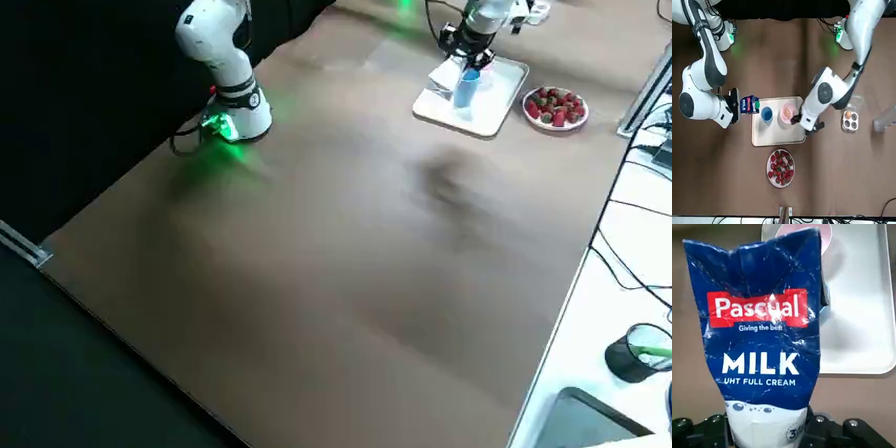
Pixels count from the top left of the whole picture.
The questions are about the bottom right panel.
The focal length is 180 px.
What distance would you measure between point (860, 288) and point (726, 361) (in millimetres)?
324

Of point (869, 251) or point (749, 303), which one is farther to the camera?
point (869, 251)

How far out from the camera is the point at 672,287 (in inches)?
21.32

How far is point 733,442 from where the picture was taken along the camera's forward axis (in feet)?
0.383

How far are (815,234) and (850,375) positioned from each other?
0.304 metres

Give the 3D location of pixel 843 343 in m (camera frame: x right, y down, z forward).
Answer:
(0.112, 0.014, 0.347)

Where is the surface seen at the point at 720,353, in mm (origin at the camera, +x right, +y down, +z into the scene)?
(-35, 9, 101)

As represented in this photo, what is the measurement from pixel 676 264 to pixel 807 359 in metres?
0.611

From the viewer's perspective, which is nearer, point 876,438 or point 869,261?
point 876,438

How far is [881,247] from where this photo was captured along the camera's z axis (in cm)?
34.5

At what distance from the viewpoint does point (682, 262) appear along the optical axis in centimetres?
54.3

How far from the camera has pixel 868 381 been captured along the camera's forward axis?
328 mm

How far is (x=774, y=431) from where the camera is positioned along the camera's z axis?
0.323 ft

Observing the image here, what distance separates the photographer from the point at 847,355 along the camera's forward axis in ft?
1.116

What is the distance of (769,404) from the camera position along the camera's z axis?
3.85 inches

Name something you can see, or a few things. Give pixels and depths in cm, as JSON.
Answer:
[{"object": "carton", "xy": [760, 337], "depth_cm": 9.9}]

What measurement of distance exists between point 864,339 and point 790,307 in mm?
281

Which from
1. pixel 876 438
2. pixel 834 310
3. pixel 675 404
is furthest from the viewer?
pixel 675 404
